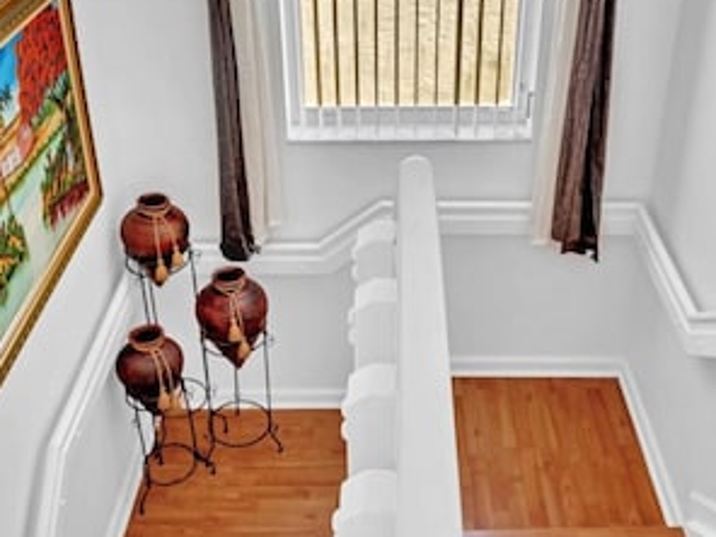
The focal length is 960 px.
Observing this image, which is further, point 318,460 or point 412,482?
point 318,460

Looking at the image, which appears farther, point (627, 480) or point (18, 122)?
point (627, 480)

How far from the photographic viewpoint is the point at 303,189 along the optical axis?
3.99 meters

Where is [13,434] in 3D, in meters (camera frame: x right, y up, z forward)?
(-0.96, -0.46, 2.74)

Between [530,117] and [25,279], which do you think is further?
[530,117]

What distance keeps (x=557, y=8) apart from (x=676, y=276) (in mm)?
1091

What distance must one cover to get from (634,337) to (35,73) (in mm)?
2764

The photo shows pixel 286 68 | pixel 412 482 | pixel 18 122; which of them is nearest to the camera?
pixel 412 482

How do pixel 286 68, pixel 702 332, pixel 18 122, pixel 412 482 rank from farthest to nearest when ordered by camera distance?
pixel 286 68 > pixel 702 332 > pixel 18 122 > pixel 412 482

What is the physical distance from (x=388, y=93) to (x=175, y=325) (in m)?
1.41

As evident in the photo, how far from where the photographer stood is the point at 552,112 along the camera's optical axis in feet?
12.0

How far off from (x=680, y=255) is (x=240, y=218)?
1.72 m

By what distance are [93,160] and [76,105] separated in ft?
0.88

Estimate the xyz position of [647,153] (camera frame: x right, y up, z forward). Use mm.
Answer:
(1193, 477, 3893)

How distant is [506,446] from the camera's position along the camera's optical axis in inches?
163

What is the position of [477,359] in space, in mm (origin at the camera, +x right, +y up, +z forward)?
(557, -414, 4464)

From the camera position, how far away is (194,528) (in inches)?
152

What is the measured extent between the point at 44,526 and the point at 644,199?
262 centimetres

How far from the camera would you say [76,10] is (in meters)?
3.43

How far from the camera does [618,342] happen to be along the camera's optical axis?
4402 millimetres

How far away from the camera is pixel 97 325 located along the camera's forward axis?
3.52 metres

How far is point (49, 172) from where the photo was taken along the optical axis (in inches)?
115

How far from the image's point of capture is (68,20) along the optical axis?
3.09 metres
